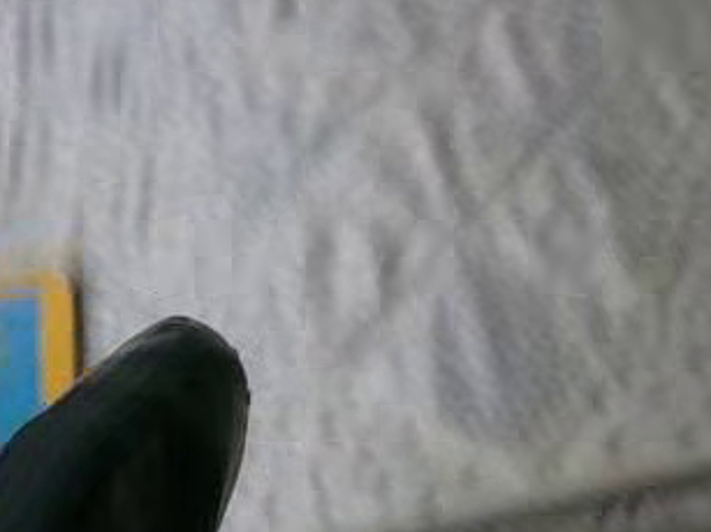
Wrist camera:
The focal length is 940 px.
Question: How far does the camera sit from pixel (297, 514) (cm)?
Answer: 34.0 cm

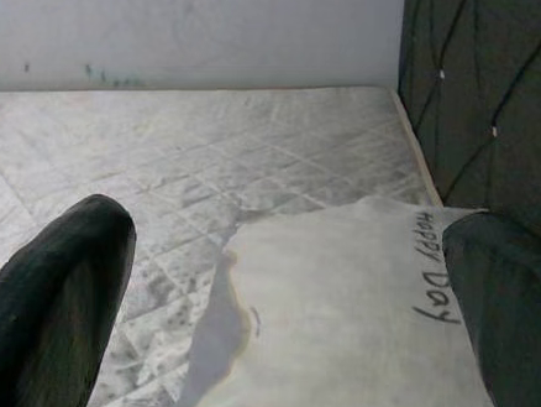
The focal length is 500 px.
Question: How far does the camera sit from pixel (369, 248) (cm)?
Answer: 44.3 cm

